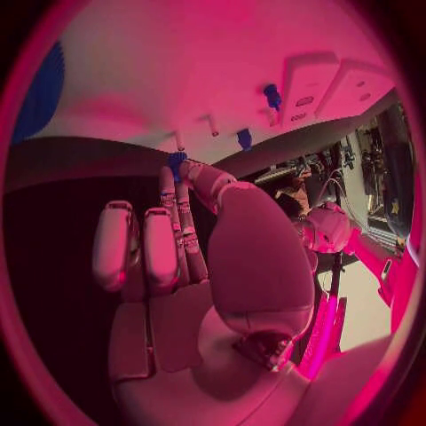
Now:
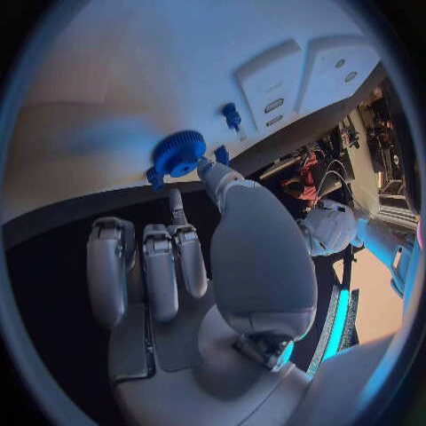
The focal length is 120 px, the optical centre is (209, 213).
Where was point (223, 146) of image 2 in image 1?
[247, 129]
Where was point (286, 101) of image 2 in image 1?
[314, 101]
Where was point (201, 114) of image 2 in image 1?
[249, 82]
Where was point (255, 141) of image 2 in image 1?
[272, 135]
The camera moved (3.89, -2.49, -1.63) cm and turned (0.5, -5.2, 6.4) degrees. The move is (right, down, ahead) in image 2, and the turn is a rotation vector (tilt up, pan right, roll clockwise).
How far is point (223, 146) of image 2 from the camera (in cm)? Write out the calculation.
Same point in image 1: (247, 129)
Lens distortion: too large to triangulate
Depth by eye ≈ 17.1 cm
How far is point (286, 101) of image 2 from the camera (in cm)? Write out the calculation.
Same point in image 1: (314, 101)
Lens distortion: too large to triangulate
Depth by eye ≈ 9.7 cm
